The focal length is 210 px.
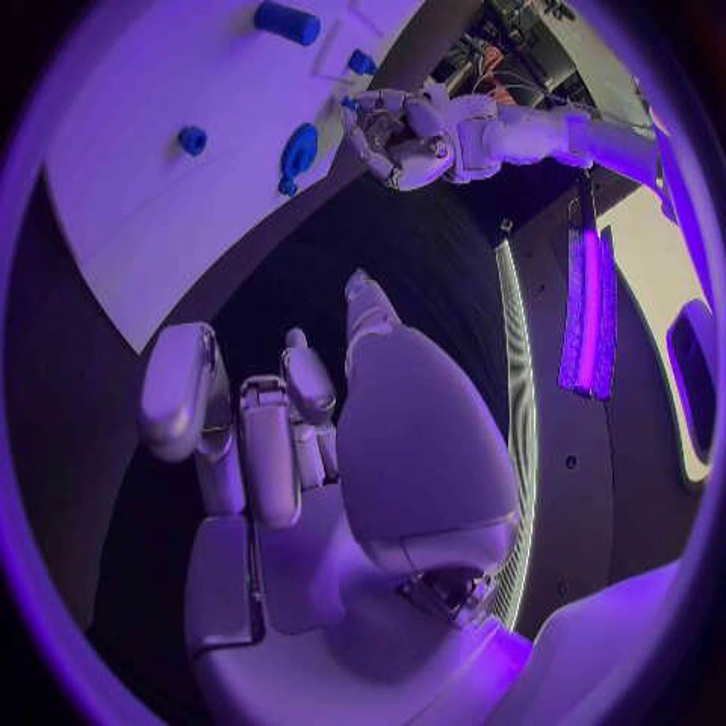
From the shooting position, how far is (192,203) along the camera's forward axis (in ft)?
0.37

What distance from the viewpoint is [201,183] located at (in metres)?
0.11

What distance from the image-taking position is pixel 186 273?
15.4 centimetres

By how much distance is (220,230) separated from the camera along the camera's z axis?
17.1 cm

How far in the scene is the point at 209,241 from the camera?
164mm
